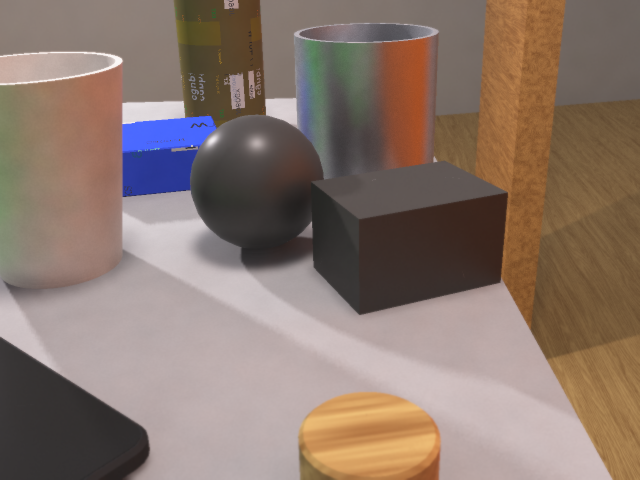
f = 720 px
(1) Let me know the depth of the block at pixel [407, 234]. Give it in centimeters.
Solution: 29.8
(2) The mug at pixel [367, 95] and the ball at pixel [255, 181]: which one is nearer to the camera?
Solution: ball
(3) ok so the cup at pixel [60, 167] and the surface at [29, 77], which one is further away from the camera in this shot
Solution: surface at [29, 77]
(4) how far away is the surface at [181, 197] from the camera in this shot
Give it in centimeters.
Solution: 44.3
(5) Of the two, the surface at [307, 184] and the surface at [293, 87], which one is farther back?
Solution: surface at [293, 87]
(6) Depth comparison between the surface at [402, 356] and the surface at [212, 201]: which is farther?
Solution: surface at [212, 201]
